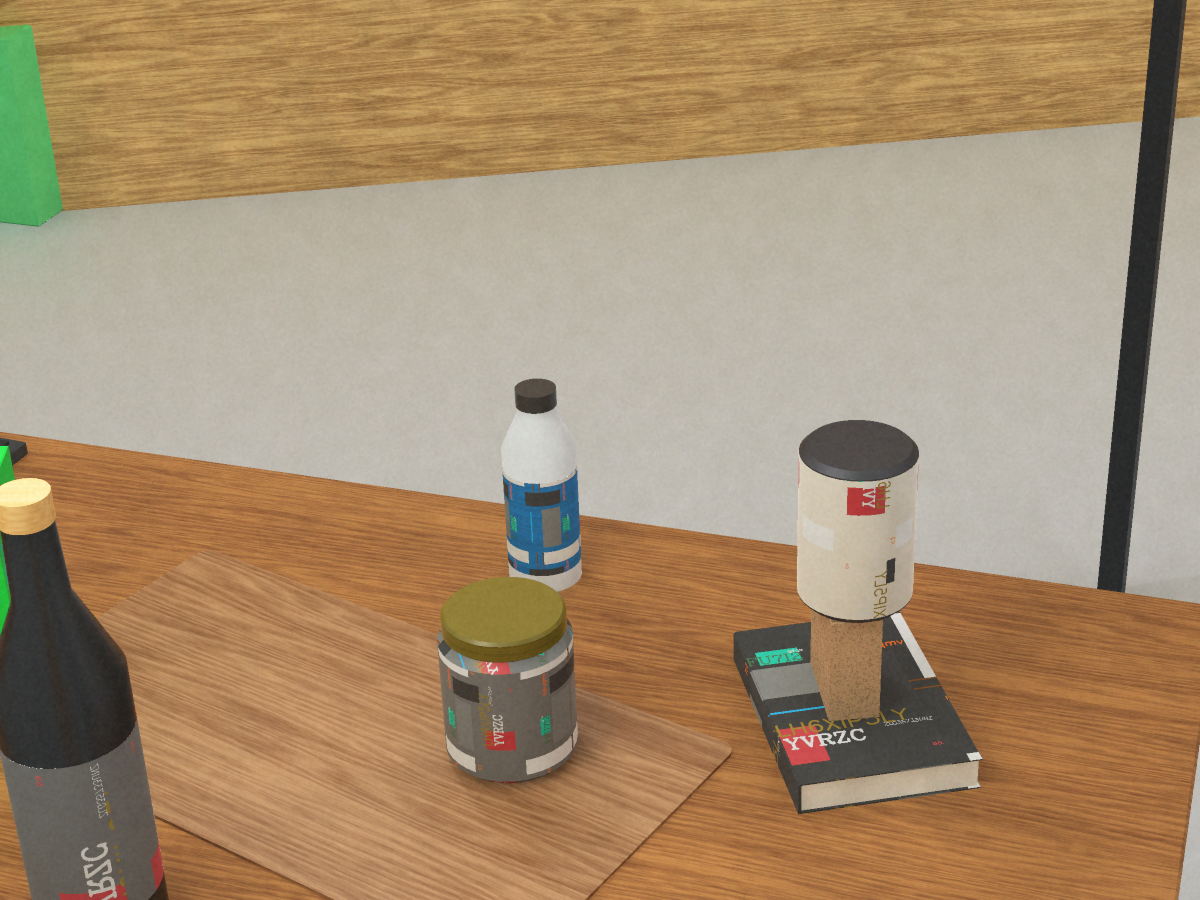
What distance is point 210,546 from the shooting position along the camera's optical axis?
1.609m

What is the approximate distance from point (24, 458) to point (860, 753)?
0.801 meters

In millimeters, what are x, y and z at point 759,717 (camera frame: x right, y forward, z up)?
(107, 1384, -179)

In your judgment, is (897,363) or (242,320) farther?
(242,320)

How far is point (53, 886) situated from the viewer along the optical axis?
116.4 cm

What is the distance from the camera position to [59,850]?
1.149m

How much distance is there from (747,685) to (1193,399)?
199.0cm

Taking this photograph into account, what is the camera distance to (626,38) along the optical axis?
4.046 m

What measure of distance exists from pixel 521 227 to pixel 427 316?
409 millimetres

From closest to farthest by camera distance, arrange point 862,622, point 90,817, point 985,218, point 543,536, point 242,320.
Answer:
point 90,817 → point 862,622 → point 543,536 → point 242,320 → point 985,218

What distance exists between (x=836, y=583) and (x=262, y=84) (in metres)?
2.921

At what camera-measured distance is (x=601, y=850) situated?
50.09 inches

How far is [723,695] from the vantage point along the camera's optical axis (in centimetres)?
141.3

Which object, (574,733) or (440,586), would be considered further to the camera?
(440,586)

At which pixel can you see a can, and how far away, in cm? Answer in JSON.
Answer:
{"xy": [856, 520], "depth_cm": 126.6}

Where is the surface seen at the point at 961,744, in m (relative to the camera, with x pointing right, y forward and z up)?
(0.230, 1.319, -0.187)

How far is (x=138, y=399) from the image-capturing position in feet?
10.939

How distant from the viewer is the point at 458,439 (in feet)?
10.429
